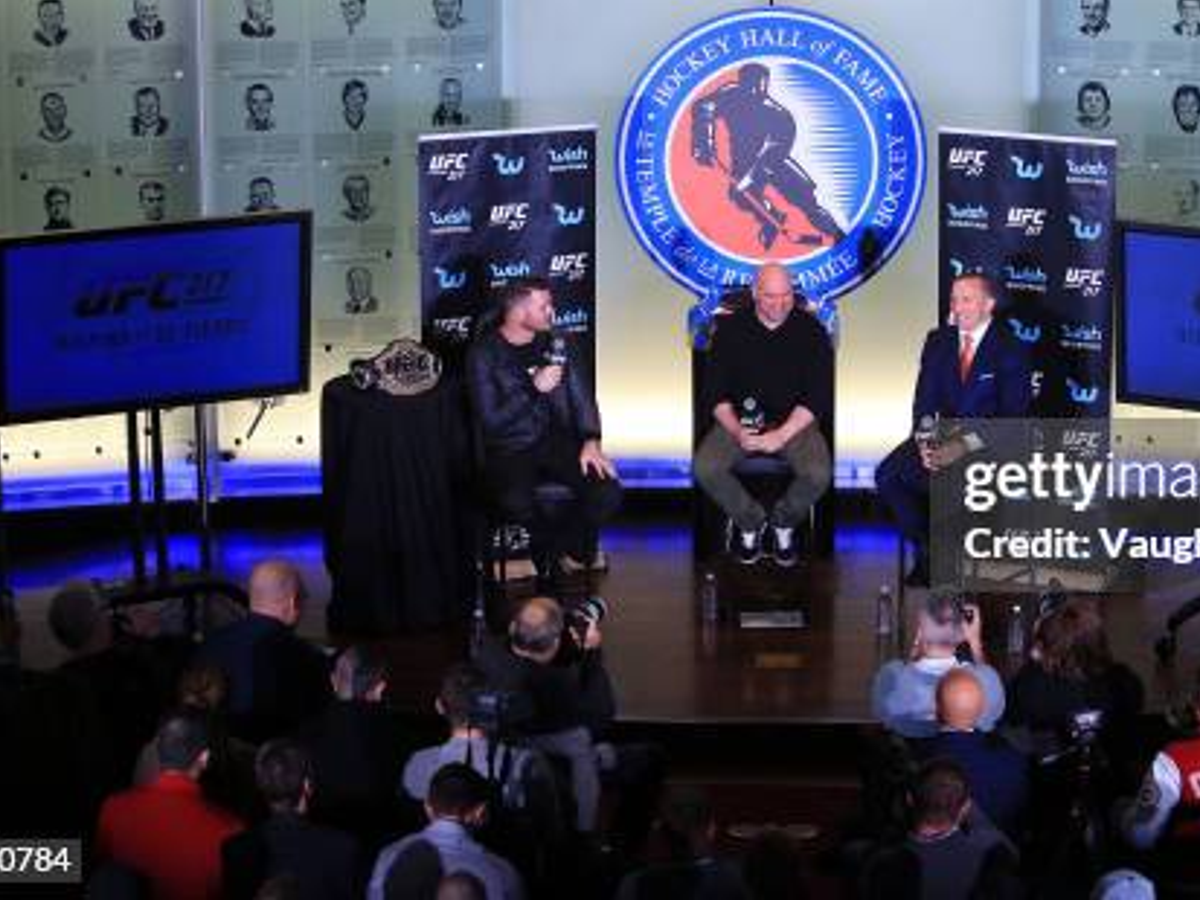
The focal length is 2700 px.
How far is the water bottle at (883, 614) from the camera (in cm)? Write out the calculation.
Endpoints: (884, 585), (884, 637)
True size ≈ 20.2 cm
Size in pixels = 637 − 585 = 52 px
Depth = focal length × true size ÷ size in pixels = 2700 × 20.2 ÷ 52 = 1048.8 cm
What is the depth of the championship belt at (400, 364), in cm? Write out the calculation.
Endpoints: (349, 368), (442, 368)
True size ≈ 37.2 cm
Size in pixels = 442 − 349 = 93 px
Depth = focal length × true size ÷ size in pixels = 2700 × 37.2 ÷ 93 = 1080.0 cm
